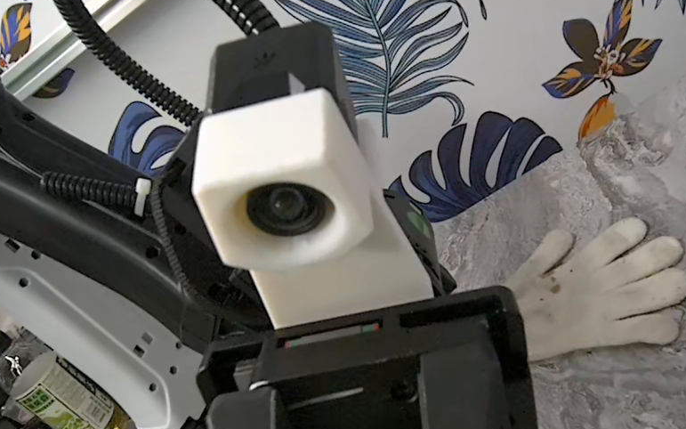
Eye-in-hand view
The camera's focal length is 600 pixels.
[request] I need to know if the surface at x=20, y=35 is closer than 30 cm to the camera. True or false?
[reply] False.
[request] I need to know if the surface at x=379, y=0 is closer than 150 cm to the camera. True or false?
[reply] True.
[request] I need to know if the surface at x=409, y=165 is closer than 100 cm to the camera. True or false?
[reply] True.
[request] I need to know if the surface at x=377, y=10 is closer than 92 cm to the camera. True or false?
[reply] True.
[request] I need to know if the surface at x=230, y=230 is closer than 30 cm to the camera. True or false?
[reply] True.
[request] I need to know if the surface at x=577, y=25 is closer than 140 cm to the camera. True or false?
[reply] True.
